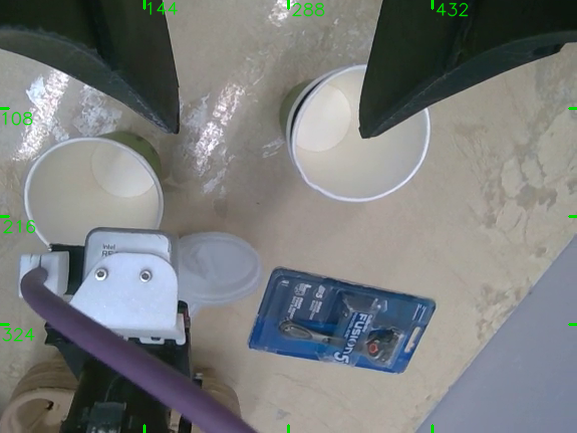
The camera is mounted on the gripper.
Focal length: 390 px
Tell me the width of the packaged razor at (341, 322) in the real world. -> 9 cm
